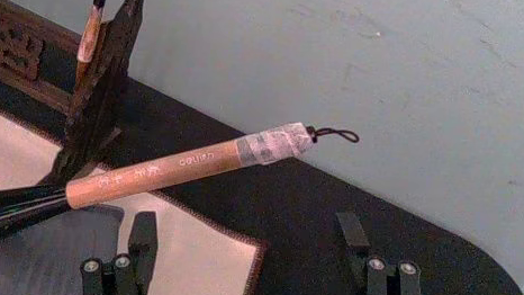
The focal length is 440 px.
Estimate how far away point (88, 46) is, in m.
0.278
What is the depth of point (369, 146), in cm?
45.6
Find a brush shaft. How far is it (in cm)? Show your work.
Pixel: (281, 142)
Opposite edges: (68, 198), (309, 135)
Size in pixels = √((309 - 68)² + (198 - 135)²) = 249 px
Real size ≈ 11.5 cm
Depth = focal length · real size / size in pixels = 440 · 11.5 / 249 = 20.3 cm
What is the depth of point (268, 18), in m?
0.438
